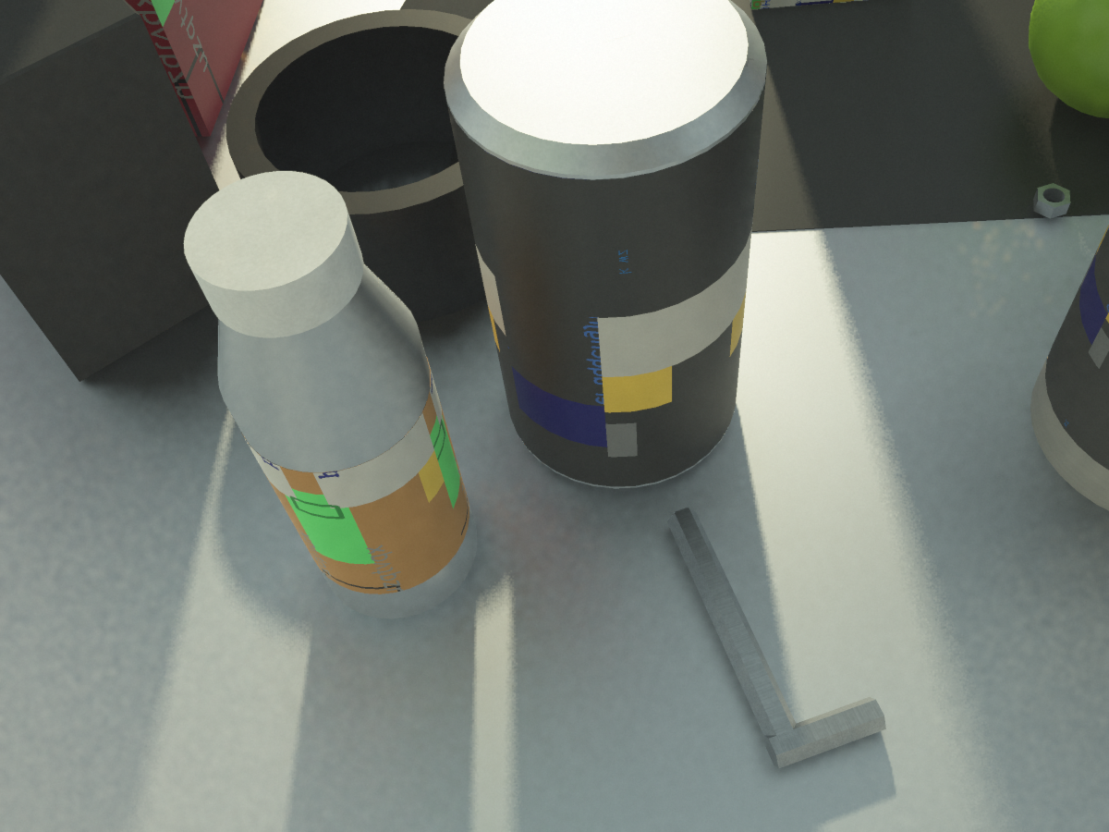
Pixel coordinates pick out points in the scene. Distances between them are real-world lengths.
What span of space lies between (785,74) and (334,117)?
16.2cm

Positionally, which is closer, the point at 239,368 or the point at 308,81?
the point at 239,368

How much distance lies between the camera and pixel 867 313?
33.0cm

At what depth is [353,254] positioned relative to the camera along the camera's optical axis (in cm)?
20.1

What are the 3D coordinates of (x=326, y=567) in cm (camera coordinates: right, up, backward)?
(-5.6, -3.7, -26.9)

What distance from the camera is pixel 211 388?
335 millimetres

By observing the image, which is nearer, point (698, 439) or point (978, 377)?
point (698, 439)

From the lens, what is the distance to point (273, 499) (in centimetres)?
31.0

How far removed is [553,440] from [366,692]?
8.0 centimetres

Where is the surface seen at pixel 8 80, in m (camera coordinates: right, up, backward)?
(-0.134, 0.082, -0.268)

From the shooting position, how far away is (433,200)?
305 millimetres

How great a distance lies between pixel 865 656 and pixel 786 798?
4.1 cm

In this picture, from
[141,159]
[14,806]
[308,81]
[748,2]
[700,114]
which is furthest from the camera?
[748,2]

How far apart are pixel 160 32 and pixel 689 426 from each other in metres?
0.228

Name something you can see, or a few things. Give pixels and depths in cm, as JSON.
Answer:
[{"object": "bottle", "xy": [333, 393], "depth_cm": 21.1}, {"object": "nut", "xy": [1052, 195], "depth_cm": 34.8}]

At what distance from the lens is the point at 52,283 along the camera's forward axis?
12.25 inches

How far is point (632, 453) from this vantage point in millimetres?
283

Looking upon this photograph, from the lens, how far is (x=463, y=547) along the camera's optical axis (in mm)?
282
